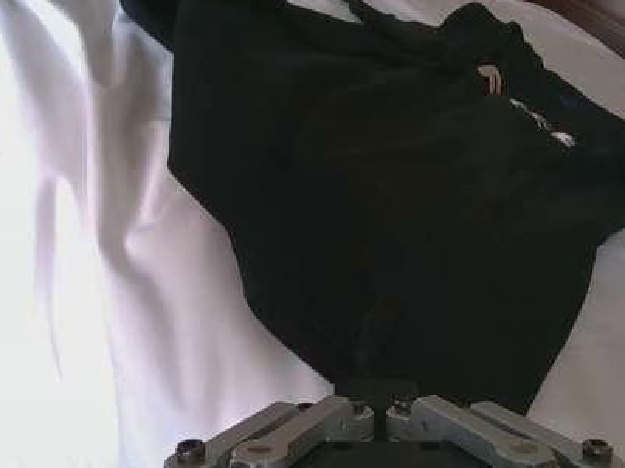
Along the camera's viewing axis, the point at x=425, y=6 is 0.848 m out.
Along the camera's viewing axis, the point at x=70, y=154 is 0.304 m out.
Along the camera's viewing axis, the point at x=495, y=352 is 0.260 m out.
Along the camera's viewing axis, the point at x=495, y=254 is 0.310 m out.
Along the camera's viewing axis, the point at x=25, y=366 is 0.302 m out.
Along the camera's viewing axis, the point at x=185, y=431 is 0.260 m out.
The point at x=425, y=6 lies at a distance from the point at x=185, y=431 of about 0.743 m.
The actual distance between the point at x=495, y=254 and the point at x=8, y=112 is close to 0.257 m.
